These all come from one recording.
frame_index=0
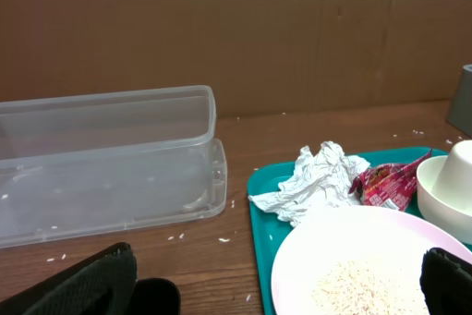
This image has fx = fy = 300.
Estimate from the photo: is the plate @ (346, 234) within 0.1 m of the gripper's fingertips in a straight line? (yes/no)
No
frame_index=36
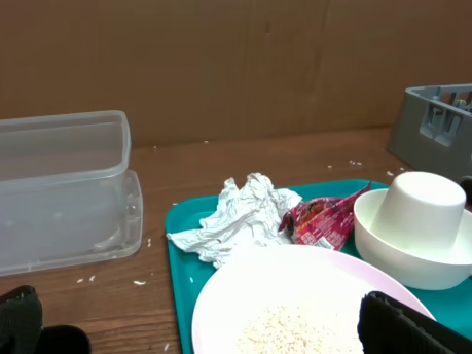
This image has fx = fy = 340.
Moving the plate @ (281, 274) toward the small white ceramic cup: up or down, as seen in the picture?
up
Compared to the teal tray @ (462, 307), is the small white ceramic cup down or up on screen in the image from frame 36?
up
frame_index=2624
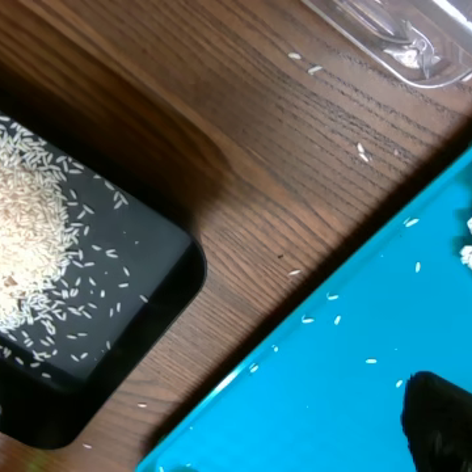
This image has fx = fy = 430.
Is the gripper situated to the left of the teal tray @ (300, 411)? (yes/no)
Yes
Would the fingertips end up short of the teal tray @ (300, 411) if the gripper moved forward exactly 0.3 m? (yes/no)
No
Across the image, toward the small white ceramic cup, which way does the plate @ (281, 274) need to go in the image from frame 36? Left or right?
right
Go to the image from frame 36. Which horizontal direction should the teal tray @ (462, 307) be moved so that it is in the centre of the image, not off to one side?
left
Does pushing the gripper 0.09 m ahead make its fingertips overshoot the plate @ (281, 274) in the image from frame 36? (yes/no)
No
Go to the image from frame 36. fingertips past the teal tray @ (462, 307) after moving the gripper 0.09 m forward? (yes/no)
No
